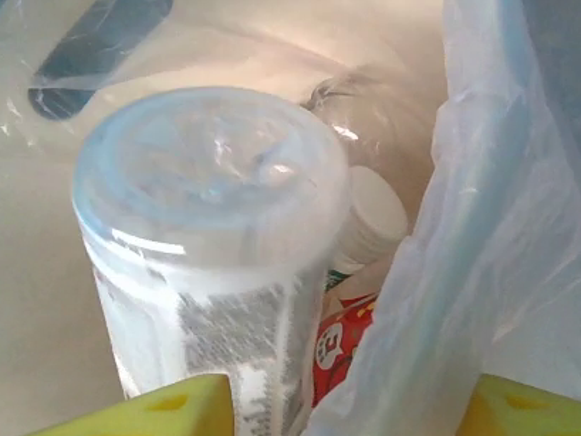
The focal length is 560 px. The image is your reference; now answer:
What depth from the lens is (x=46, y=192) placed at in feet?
0.906

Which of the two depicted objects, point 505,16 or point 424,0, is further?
point 424,0

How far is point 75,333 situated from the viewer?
283mm

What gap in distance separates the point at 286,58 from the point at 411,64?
65mm

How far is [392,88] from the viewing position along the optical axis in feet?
0.894

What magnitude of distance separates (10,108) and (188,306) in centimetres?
19.1

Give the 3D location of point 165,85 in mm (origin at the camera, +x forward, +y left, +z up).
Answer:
(288, 64, 68)

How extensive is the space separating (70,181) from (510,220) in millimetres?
248

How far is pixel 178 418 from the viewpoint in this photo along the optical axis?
76 millimetres

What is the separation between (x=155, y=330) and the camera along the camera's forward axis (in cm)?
12.4

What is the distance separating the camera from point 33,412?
0.843 ft

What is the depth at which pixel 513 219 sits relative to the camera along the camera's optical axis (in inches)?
3.08

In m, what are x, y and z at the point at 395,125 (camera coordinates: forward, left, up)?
(0.276, -0.053, 0.047)

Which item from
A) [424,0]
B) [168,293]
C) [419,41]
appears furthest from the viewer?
[419,41]

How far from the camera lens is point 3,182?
0.873ft

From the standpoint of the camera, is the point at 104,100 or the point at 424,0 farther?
the point at 104,100

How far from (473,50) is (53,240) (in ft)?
0.797
